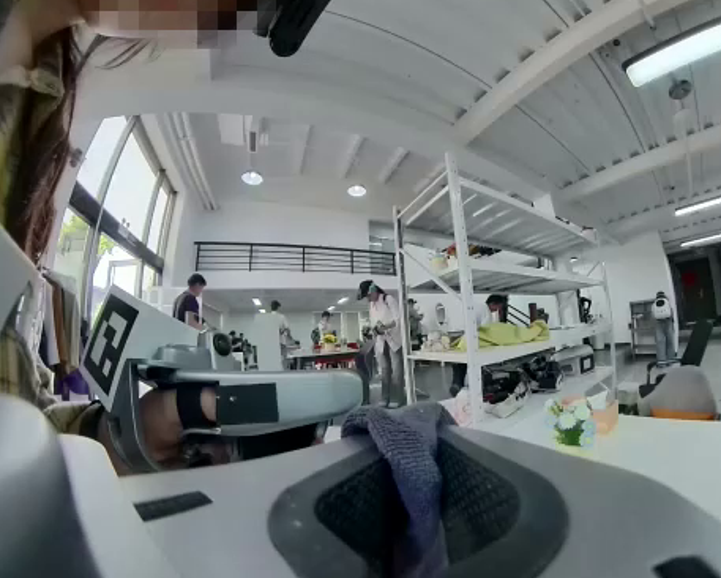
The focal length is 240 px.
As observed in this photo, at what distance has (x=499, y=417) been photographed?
964mm

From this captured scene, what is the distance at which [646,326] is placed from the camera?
2585mm

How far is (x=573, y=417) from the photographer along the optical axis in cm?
35.2

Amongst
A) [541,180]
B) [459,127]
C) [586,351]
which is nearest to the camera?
[586,351]

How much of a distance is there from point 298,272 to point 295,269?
0.13 metres

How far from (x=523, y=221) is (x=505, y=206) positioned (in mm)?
332

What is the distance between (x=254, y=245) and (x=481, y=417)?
722.1 cm

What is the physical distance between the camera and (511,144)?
6.222 ft

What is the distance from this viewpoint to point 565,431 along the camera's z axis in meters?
0.36

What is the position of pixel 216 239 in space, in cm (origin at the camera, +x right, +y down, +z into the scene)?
(-414.4, -143.3, 670.3)

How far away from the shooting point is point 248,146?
4.64 m

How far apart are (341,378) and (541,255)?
9.153ft

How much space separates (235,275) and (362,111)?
6.30m

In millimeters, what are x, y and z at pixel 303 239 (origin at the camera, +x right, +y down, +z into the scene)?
(-1713, -1479, 7284)

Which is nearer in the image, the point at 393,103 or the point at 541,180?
the point at 393,103

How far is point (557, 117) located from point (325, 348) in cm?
320.3

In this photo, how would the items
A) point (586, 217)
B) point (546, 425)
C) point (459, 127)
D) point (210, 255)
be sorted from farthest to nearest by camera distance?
point (210, 255)
point (586, 217)
point (459, 127)
point (546, 425)

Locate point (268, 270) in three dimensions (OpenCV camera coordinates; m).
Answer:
(-2.661, -0.537, 7.047)

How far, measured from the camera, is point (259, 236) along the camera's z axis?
698.5cm

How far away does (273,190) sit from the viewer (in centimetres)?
687.3

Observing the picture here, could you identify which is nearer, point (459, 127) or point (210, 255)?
point (459, 127)

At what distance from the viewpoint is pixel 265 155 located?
19.346ft

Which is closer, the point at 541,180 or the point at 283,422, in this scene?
the point at 283,422
